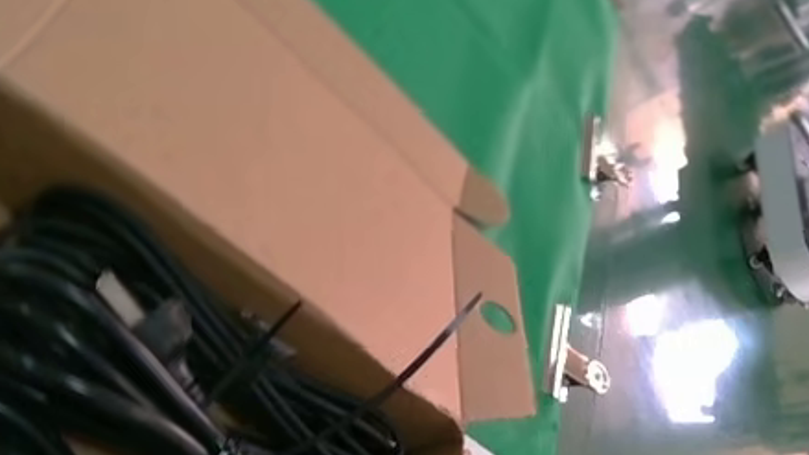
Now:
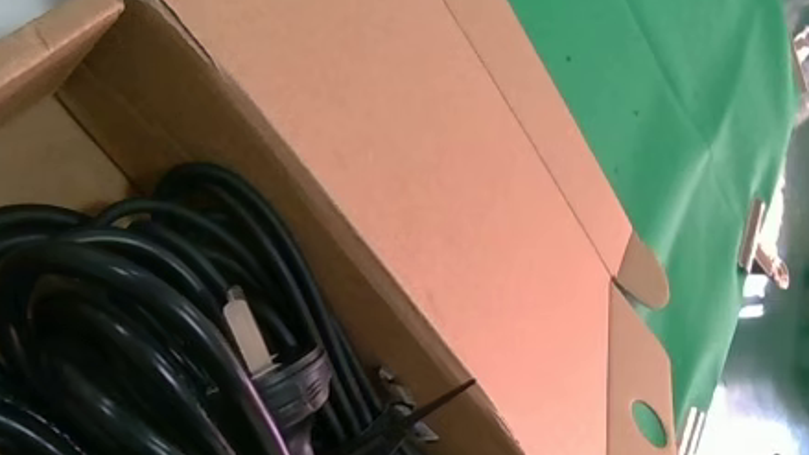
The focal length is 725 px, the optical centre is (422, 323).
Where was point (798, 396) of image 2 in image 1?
[727, 287]
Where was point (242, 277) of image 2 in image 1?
[112, 261]
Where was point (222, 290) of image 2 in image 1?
[95, 272]
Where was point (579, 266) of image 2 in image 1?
[417, 203]
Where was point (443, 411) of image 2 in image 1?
[290, 330]
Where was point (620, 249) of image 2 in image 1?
[458, 183]
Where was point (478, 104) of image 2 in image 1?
[297, 88]
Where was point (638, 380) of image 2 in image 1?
[485, 285]
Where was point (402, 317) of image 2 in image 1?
[244, 267]
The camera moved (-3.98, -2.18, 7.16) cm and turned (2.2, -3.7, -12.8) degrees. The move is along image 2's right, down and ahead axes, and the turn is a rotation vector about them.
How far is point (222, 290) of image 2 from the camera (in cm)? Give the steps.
In image 1: (95, 272)
Lens distortion: small
With the camera's turn undone = (95, 272) rotated by (-2.2, 3.7, 12.8) degrees = (166, 237)
Shift in x = 166 - 222 = -56 px
Pixels from centre = 166 - 422 = -256 px
Depth = (focal length * move right - pixels from centre * move ahead) / shift = (725 * (-3.98) - (-256) * 7.16) / (-56) = (-2885.5 - (-1832.96)) / (-56) = -1052.54 / (-56) = 18.8 cm
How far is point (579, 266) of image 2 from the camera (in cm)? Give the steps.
In image 1: (417, 203)
Lens distortion: small
With the camera's turn undone = (417, 203) rotated by (-2.2, 3.7, 12.8) degrees = (487, 238)
Shift in x = 487 - 579 = -92 px
Pixels from centre = 487 - 422 = 65 px
Depth = (focal length * move right - pixels from centre * move ahead) / shift = (725 * (-3.98) - 65 * 7.16) / (-92) = (-2885.5 - 465.4) / (-92) = -3350.9 / (-92) = 36.4 cm
